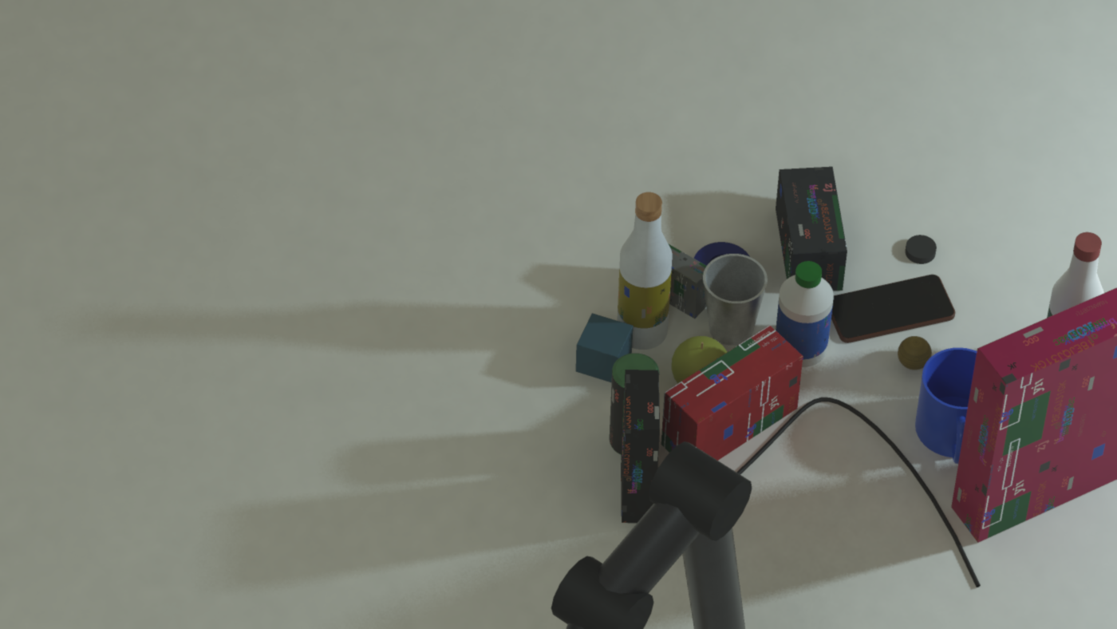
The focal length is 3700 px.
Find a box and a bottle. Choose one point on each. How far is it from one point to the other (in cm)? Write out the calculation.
Box: pixel (639, 441), depth ≈ 406.5 cm
Bottle: pixel (806, 312), depth ≈ 425.3 cm
Difference across the image ≈ 24.2 cm
Depth difference = 425.3 - 406.5 = 18.8 cm
Straight-line distance = sqrt(difference across the image^2 + depth difference^2) = sqrt(24.2^2 + 18.8^2) = 30.6 cm
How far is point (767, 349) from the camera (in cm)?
421.8
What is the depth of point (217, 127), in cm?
455.1
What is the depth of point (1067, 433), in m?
4.095
